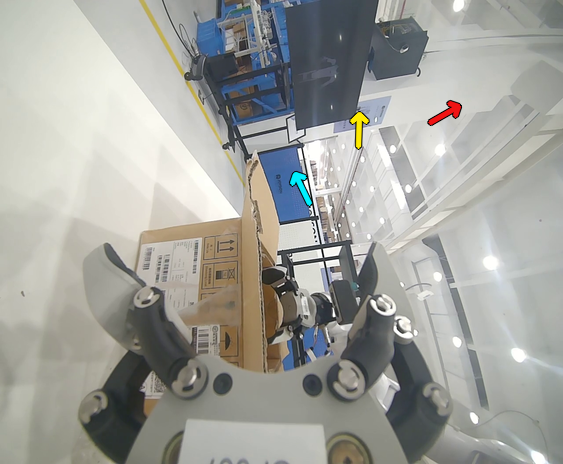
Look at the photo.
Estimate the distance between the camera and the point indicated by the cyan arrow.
3.67 meters

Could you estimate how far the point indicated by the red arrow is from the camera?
3.06 meters

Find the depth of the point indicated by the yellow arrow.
3.23 meters

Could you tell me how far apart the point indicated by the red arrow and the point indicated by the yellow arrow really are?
1.56 meters

